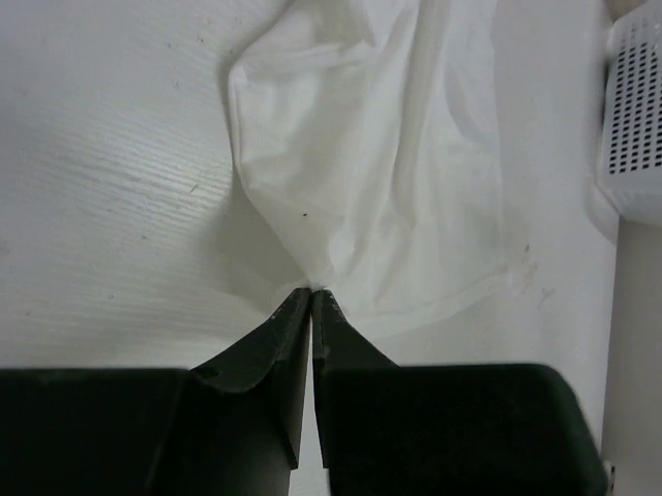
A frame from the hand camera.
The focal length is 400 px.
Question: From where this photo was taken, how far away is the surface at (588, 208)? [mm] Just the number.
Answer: 572

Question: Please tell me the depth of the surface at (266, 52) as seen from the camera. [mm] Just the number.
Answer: 200

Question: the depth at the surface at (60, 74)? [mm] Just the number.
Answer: 147

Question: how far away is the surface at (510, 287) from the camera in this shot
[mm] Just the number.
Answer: 405

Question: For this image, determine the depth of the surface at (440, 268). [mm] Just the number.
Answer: 316

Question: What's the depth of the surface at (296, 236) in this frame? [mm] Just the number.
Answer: 217

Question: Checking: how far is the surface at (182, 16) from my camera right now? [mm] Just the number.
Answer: 176

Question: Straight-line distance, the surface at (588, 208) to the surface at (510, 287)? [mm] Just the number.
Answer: 272

